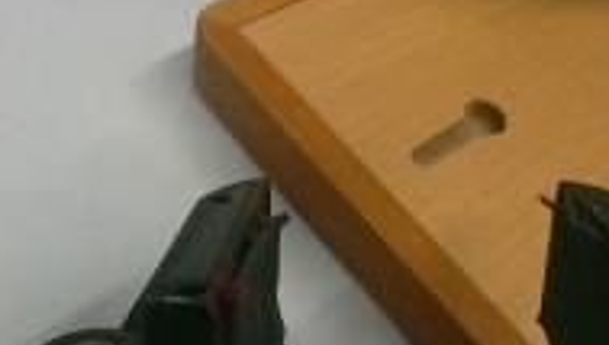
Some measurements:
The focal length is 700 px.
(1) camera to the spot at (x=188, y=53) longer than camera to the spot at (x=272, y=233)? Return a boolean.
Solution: True
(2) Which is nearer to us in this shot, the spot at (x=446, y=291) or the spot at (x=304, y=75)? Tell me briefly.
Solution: Closer: the spot at (x=446, y=291)
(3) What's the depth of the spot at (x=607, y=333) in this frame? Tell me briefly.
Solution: Close to 8.0 cm.
